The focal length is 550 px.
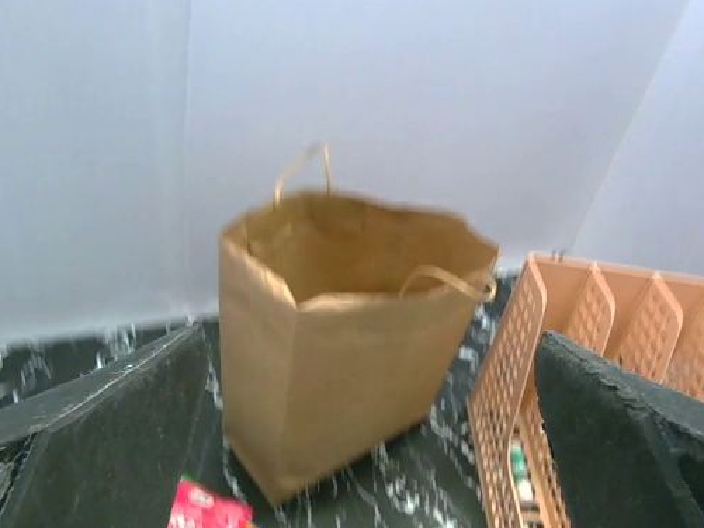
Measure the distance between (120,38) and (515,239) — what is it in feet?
2.528

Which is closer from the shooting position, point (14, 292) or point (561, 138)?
point (14, 292)

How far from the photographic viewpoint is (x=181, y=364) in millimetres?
132

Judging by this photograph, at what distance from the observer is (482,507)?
2.203 ft

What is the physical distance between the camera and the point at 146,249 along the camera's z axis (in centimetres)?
79.5

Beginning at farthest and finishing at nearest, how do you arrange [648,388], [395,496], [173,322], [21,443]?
[173,322] → [395,496] → [648,388] → [21,443]

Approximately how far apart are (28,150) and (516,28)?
2.232 feet

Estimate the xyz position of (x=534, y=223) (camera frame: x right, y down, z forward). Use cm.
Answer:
(36.3, -7.9, 108.1)

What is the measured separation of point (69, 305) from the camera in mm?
797

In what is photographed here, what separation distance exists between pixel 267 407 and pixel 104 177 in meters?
0.375

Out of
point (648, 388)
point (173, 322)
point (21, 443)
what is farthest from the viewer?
point (173, 322)

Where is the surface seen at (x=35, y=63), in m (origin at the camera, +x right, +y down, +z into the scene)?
(-0.346, -0.220, 0.615)

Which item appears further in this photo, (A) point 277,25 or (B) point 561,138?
(B) point 561,138

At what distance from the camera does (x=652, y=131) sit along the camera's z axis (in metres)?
0.955

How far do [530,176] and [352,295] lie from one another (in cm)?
48.1

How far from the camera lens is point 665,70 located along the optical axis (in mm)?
923

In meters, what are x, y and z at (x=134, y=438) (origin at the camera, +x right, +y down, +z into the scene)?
(-0.042, 0.034, 0.107)

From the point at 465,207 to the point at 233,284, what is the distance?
55.9cm

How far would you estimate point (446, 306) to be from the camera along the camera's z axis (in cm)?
55.5

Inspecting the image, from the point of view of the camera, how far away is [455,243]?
0.623 meters

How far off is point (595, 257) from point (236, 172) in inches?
29.25

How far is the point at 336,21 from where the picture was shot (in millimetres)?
710

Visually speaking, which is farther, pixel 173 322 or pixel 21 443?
pixel 173 322
